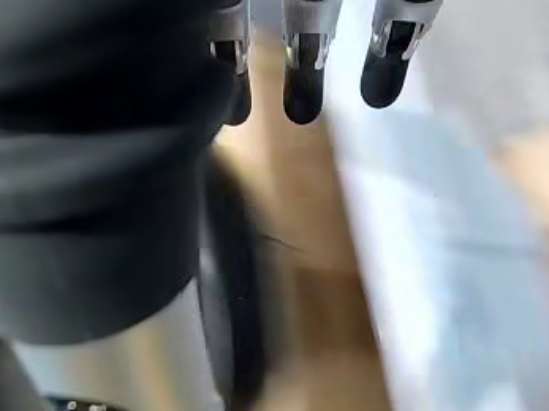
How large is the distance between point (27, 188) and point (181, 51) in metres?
0.03

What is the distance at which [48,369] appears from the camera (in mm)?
76

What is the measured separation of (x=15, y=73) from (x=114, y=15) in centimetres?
1.2

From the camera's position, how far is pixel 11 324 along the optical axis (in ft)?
0.23

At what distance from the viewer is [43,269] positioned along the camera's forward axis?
0.07 m

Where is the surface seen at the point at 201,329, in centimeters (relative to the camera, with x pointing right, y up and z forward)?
(-1.3, -2.3, 8.9)

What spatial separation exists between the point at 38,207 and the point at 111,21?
2.5cm

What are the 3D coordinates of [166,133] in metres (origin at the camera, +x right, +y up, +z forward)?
(-0.014, 0.009, 0.062)

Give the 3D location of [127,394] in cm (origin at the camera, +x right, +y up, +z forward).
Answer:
(-2.5, -3.2, 8.1)

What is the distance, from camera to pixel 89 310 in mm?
71

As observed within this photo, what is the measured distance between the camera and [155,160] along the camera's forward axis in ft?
0.21

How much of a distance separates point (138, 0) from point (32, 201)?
2.8 centimetres

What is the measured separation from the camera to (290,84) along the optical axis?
0.14m

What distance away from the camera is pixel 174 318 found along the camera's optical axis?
0.259ft

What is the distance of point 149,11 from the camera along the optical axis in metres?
0.05

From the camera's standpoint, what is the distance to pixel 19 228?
6.1 centimetres

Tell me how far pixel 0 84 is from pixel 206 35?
0.03 metres
